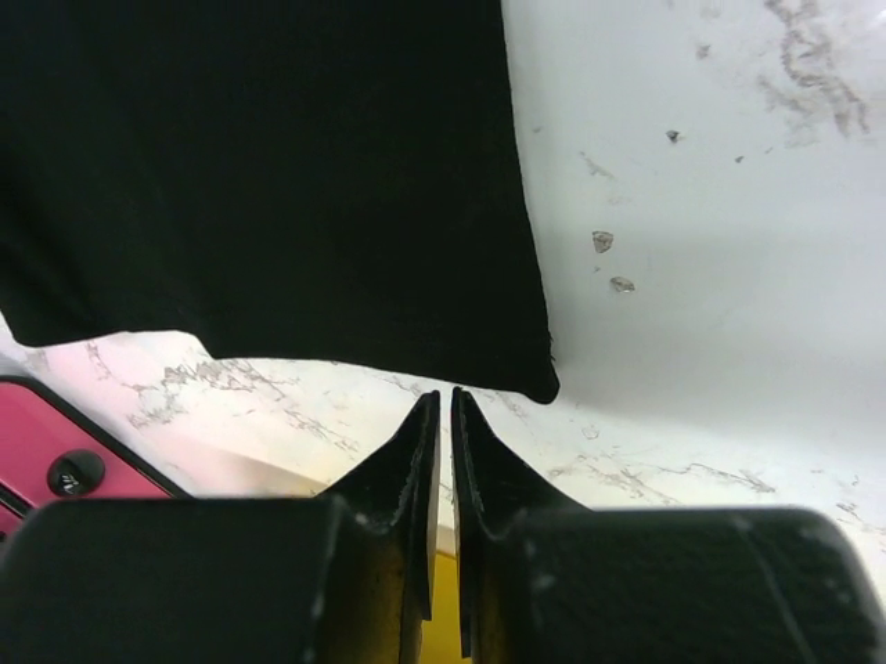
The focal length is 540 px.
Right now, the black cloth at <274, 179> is 8 cm from the gripper tips.
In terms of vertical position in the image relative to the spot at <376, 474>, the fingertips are further up.
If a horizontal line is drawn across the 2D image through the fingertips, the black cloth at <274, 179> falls above it.
